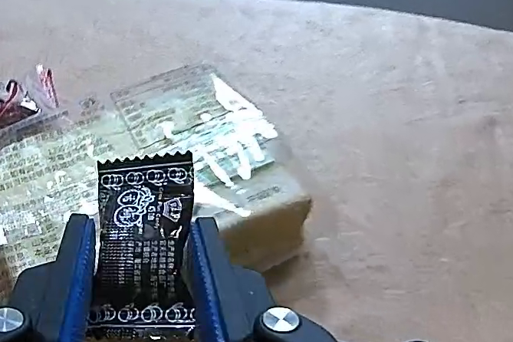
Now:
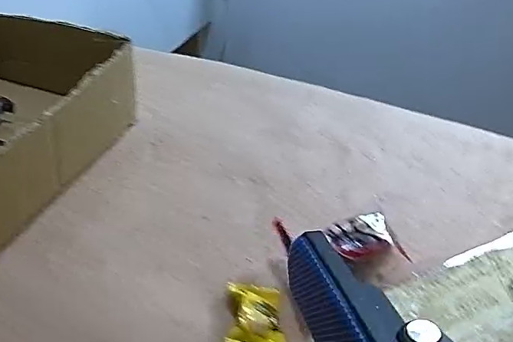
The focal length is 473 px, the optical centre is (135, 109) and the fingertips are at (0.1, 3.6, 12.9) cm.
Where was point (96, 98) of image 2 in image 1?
out of view
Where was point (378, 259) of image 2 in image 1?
[7, 123]
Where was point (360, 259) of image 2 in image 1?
out of view
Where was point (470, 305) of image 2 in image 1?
[72, 154]
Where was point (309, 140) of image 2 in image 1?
[18, 34]
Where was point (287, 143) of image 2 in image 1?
out of view
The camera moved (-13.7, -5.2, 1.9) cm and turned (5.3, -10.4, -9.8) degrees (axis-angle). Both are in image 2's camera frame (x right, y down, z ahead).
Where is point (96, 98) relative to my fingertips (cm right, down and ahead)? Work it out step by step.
Match in image 1: out of view, so can't triangulate
Depth ≈ 29.1 cm
Right of the camera = (x − centre x) × depth / focal length = (96 − 135) × 29.1 / 473 = -2.4 cm
Down from the camera = (y − centre y) × depth / focal length = (98 − 109) × 29.1 / 473 = -0.7 cm
Offset = (right, down, depth) − fingertips = (-2.4, -0.7, 29.1) − (0.1, 3.6, 12.9) = (-2.5, -4.3, 16.2) cm
Is that point where the fingertips would close? no
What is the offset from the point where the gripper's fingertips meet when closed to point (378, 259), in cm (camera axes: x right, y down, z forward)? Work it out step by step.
Match in image 1: (7, 123)
Lens distortion: too large to triangulate
Depth ≈ 19.5 cm
Right of the camera ≈ 11.5 cm
Down from the camera ≈ 7.1 cm
Offset = (right, down, depth) − fingertips = (11.5, 7.1, 19.5) − (0.1, 3.6, 12.9) = (11.4, 3.5, 6.6) cm
Is that point where the fingertips would close? no
